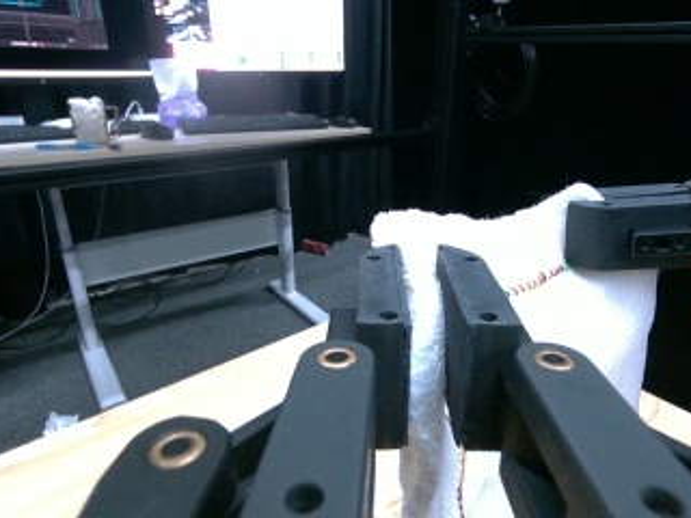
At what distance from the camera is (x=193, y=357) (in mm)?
1622

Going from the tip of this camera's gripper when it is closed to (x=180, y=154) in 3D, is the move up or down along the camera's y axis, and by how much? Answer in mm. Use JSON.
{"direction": "up", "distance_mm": 247}

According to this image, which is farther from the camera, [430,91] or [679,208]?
[430,91]

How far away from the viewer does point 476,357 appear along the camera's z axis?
0.248 ft

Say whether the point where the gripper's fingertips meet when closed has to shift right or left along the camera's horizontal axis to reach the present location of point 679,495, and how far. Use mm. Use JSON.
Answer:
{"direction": "right", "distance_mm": 17}

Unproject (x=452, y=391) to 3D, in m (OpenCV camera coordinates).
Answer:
(0.020, 0.024, 0.085)

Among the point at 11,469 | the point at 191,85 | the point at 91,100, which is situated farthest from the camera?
the point at 191,85

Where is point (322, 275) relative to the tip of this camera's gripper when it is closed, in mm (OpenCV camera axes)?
(-120, 70, 2131)

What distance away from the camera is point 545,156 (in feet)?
4.42

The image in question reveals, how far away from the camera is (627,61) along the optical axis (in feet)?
3.63

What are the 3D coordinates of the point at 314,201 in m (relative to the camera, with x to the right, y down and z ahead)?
(-0.158, -0.296, 2.448)

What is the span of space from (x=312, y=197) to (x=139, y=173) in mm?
1423

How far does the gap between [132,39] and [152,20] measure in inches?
3.81

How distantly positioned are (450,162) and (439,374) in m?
1.52

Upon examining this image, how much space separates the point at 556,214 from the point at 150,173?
3.453 feet

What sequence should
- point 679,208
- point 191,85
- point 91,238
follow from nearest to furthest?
point 679,208 < point 191,85 < point 91,238

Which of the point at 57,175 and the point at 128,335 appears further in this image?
the point at 128,335

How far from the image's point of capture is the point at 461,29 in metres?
1.38

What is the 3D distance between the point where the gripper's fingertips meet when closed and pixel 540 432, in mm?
56

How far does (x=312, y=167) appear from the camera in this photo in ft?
7.79

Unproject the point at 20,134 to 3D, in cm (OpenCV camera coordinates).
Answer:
(-80.3, -30.8, 120.0)

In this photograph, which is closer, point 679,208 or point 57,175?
point 679,208

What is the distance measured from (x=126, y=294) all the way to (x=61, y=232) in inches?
24.51

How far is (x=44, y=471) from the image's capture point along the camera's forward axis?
41.6cm

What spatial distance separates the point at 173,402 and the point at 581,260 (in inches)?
17.93

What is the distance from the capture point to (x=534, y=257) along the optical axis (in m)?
0.14

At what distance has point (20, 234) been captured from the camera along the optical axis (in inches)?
68.26
